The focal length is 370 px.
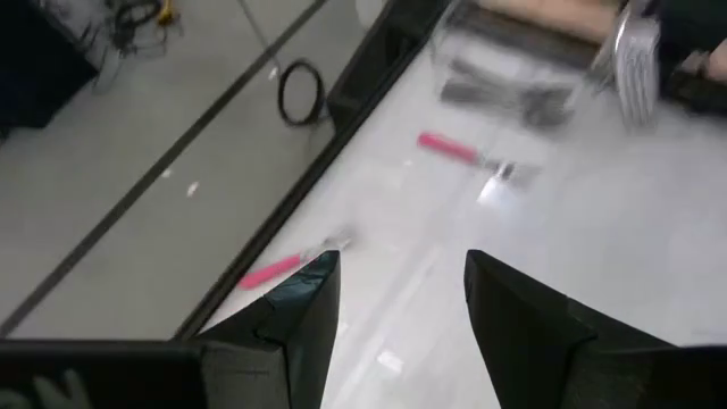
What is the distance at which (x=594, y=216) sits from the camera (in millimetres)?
516

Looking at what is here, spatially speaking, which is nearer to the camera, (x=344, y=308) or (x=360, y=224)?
(x=344, y=308)

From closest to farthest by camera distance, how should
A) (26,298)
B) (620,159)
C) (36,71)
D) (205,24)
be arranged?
1. (620,159)
2. (26,298)
3. (36,71)
4. (205,24)

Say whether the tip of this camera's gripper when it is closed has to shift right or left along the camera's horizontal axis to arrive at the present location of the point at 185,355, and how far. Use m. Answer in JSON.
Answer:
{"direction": "left", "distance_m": 0.028}

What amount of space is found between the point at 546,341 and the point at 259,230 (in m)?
0.526

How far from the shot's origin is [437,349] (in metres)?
0.468

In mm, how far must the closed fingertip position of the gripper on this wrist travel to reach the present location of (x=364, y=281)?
416

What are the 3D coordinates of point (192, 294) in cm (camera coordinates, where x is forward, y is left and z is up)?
(144.5, 68.6, -34.2)

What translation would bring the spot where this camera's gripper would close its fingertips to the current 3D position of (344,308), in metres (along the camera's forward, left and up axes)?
(0.395, 0.040, -0.118)

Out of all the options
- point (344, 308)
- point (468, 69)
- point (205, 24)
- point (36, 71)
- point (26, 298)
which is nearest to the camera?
point (344, 308)

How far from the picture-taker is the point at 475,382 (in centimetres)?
44.7

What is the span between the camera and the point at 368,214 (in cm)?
56.0

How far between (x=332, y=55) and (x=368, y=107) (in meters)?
1.448

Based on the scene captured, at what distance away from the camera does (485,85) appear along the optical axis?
0.625 m

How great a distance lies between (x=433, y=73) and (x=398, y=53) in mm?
95

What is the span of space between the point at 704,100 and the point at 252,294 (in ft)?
2.424

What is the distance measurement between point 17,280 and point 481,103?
200.8 cm

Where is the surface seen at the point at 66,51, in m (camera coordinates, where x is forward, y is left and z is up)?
(1.932, 1.592, 0.830)

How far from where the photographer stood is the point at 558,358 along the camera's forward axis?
0.202 ft

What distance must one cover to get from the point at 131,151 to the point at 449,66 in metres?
1.754

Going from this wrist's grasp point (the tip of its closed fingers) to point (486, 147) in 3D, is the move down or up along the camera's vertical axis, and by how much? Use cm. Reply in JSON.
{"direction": "up", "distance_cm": 11.6}

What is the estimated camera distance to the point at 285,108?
1685 mm

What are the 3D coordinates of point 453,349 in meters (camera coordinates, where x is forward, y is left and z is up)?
(0.465, -0.111, -0.179)

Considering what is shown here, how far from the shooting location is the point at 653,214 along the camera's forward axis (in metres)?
0.508

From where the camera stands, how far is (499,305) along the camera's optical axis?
0.271 ft

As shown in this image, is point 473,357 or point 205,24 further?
point 205,24

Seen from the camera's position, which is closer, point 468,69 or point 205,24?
point 468,69
